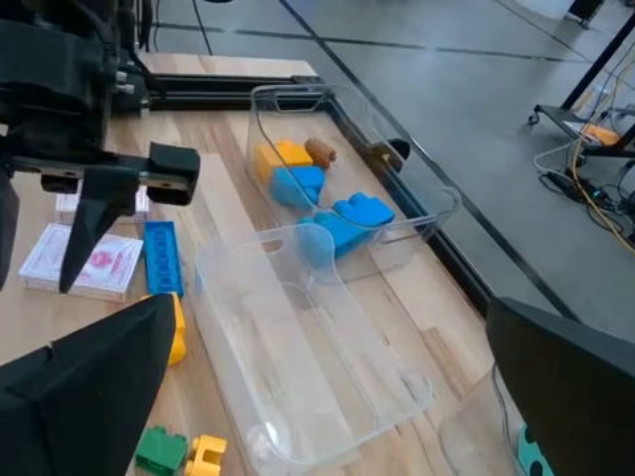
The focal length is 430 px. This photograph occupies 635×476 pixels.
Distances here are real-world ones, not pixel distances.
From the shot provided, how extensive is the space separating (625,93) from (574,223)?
1797 millimetres

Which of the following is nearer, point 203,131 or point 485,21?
point 203,131

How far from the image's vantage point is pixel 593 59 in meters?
4.734

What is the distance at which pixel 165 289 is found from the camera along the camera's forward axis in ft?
1.336

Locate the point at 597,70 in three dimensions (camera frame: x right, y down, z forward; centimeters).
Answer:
(200.5, -120.0, 320.9)

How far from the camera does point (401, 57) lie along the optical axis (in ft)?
11.683

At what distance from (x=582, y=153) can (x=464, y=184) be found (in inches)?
44.80

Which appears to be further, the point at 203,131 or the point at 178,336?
the point at 203,131

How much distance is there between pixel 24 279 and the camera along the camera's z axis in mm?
369

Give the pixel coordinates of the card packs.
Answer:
(94, 260)

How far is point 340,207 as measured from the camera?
54.1 centimetres

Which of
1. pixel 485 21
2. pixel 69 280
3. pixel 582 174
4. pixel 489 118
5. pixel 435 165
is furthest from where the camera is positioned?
pixel 485 21

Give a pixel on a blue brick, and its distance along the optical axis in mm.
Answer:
[161, 257], 431 mm

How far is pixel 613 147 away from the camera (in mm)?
3052

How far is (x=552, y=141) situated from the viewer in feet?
10.616

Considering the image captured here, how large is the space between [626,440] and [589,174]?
3461 mm

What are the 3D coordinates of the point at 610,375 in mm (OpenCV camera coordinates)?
(48, 23, 73)

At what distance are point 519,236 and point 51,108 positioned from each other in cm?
235.8

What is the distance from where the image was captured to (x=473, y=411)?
1.422 ft
